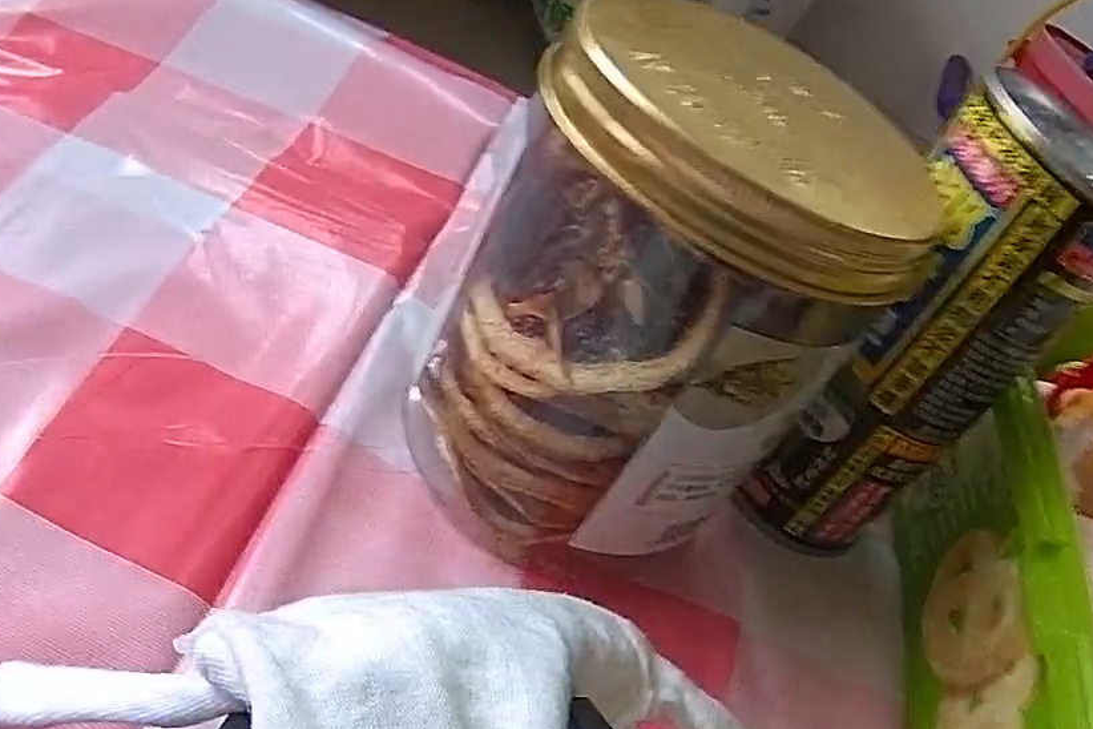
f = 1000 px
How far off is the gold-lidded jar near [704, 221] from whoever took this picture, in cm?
It's about 15.0 centimeters away.
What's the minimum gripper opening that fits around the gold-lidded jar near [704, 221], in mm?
Probably around 72 millimeters.
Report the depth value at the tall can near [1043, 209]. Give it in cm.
I'd say 16.7 centimeters.
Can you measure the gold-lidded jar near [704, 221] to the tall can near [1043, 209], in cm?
8.3 centimeters
